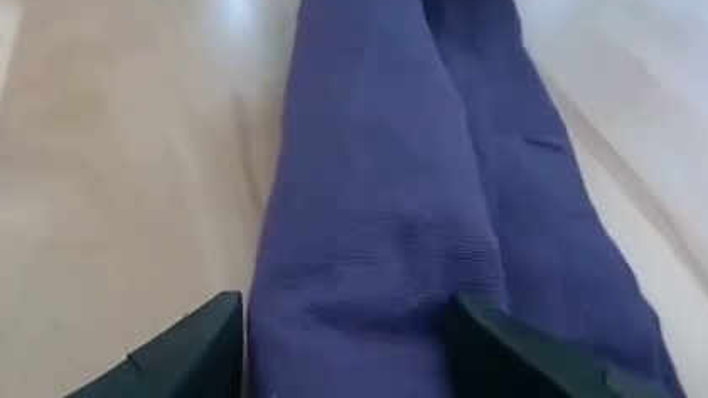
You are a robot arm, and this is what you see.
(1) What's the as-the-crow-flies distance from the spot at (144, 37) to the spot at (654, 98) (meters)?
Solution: 0.182 meters.
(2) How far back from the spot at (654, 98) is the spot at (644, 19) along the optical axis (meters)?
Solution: 0.048 meters.
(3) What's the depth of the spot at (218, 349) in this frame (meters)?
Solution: 0.080 meters.
